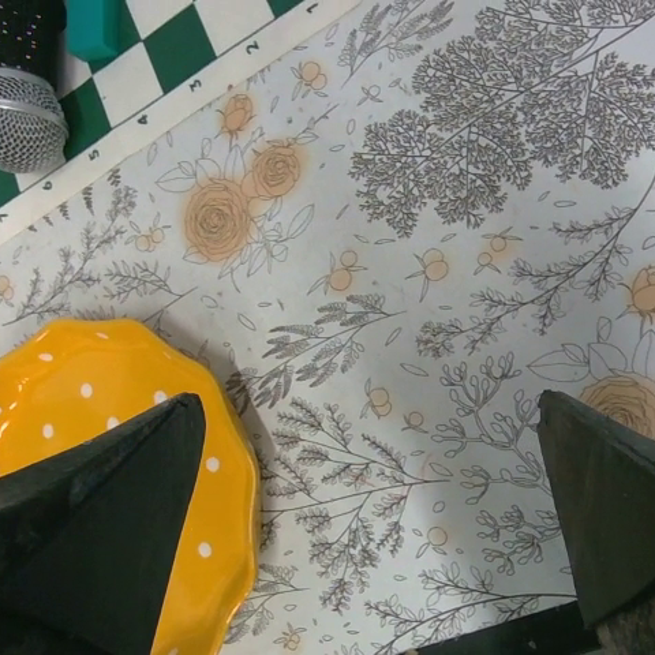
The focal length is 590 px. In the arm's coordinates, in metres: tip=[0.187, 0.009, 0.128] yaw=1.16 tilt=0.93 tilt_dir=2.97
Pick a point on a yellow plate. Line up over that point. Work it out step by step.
Yellow plate: at (96, 369)
Going straight down, the gripper lands at: (458, 379)
Gap right in the picture ≈ -0.196 m
Gap up in the picture ≈ 0.005 m
Picture right, in the arm's axes = (cos(yaw), sin(yaw)) = (cos(1.16), sin(1.16)) = (0.399, 0.917)
Picture up, in the arm's axes = (-sin(yaw), cos(yaw)) = (-0.917, 0.399)
Move = gap right × picture right + gap up × picture up = -0.196 × (0.399, 0.917) + 0.005 × (-0.917, 0.399) = (-0.083, -0.178) m
Goal = tip + move = (0.187, 0.009) + (-0.083, -0.178) = (0.104, -0.169) m
Length of the move = √((-0.083)² + (-0.178)²) = 0.196 m
Already lined up (within 0.02 m)? 0.196 ≥ 0.02, so no
